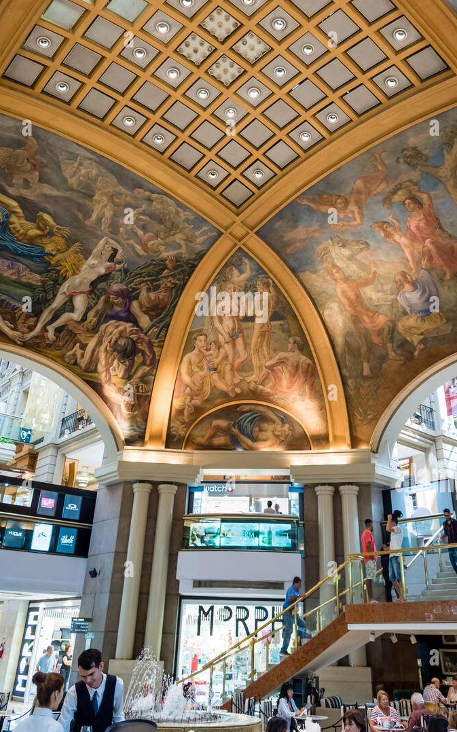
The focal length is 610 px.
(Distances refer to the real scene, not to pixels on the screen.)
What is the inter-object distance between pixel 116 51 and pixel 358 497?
1357cm

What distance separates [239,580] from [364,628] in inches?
220

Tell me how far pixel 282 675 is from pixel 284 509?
5.91m

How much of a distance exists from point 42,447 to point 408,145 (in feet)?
74.9

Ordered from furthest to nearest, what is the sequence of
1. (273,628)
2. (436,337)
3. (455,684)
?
1. (436,337)
2. (273,628)
3. (455,684)

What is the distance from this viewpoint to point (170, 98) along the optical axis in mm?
14539

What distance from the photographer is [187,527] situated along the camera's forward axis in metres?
18.8

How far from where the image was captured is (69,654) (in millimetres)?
20307

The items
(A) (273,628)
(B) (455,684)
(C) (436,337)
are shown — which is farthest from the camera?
(C) (436,337)

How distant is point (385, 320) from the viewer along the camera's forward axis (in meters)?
18.1

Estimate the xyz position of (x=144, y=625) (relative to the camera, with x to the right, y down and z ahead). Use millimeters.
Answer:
(-2367, 7327, 17791)

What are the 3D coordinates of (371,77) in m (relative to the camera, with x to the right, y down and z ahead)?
(3.25, -6.56, 13.65)

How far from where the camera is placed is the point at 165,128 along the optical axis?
50.2 feet

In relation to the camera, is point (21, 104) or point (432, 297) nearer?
point (21, 104)

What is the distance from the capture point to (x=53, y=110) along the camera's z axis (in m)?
14.3

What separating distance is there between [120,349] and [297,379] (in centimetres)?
564

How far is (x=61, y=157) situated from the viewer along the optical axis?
1519cm

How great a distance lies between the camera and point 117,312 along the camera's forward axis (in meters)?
18.6

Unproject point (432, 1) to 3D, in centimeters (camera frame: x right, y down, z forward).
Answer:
(399, -712, 1164)

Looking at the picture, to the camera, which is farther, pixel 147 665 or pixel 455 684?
pixel 147 665

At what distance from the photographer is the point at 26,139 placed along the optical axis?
1464 cm

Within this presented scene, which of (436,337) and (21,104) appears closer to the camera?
(21,104)

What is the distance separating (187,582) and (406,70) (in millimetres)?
14713
